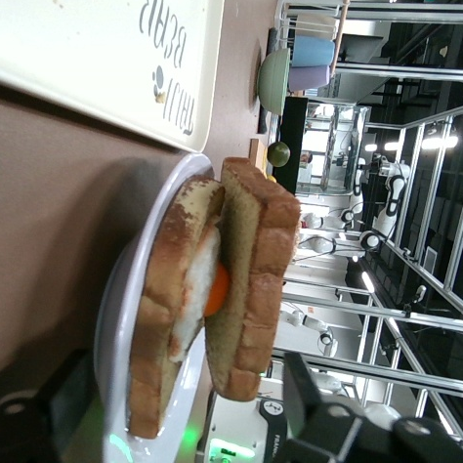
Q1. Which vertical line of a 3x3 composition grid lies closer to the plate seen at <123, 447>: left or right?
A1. left

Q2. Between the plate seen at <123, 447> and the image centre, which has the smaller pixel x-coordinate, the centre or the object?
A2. the object

